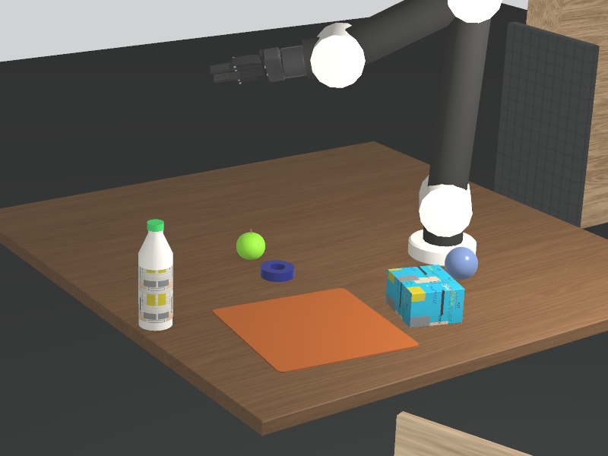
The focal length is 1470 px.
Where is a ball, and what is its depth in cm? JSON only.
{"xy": [460, 263], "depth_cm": 292.1}
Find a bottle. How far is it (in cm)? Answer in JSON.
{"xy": [155, 280], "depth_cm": 264.4}
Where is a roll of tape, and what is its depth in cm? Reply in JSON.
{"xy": [277, 270], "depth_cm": 292.1}
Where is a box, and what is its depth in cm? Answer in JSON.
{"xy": [425, 296], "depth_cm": 271.4}
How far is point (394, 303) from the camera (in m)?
2.792
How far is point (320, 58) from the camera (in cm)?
292.1
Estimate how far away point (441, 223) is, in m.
3.001
